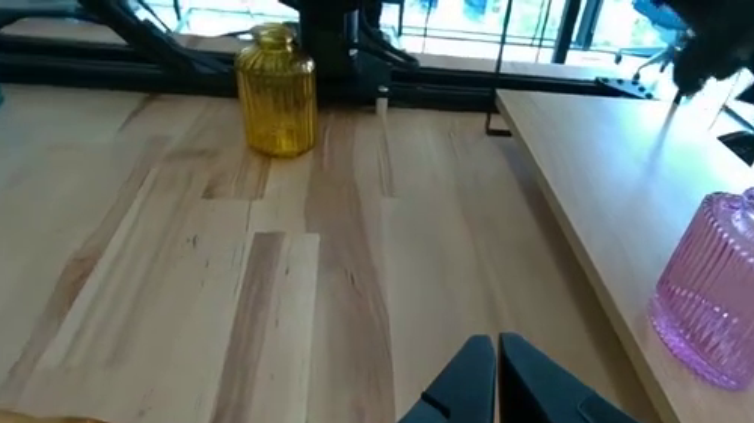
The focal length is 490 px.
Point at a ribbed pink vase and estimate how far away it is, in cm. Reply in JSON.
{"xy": [748, 279], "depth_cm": 19.9}
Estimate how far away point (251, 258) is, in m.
0.319
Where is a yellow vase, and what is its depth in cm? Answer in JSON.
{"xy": [273, 65], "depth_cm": 37.3}
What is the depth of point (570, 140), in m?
0.413
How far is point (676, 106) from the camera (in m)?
0.515
